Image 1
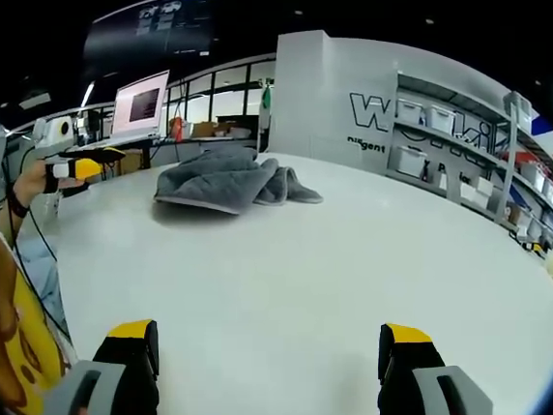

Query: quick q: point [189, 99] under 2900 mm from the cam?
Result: No
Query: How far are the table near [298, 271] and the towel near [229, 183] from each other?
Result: 156 mm
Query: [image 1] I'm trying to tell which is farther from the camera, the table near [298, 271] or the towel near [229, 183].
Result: The towel
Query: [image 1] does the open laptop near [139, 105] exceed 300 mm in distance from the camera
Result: Yes
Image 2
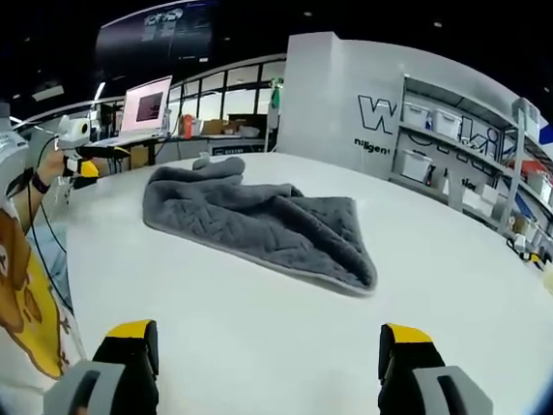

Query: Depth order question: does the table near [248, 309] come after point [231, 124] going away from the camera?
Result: No
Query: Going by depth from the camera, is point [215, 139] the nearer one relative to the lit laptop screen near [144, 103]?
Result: No
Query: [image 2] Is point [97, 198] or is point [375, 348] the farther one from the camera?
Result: Point [97, 198]
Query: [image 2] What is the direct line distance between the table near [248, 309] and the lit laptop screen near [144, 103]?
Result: 914 mm
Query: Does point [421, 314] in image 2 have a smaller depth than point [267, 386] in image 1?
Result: No
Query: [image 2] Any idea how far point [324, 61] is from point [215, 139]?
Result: 1995 mm
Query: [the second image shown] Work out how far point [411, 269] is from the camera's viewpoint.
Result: 252 mm
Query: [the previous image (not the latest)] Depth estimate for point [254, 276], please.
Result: 190 mm
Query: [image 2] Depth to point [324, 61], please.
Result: 2404 mm
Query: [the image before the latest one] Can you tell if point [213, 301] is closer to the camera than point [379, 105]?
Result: Yes
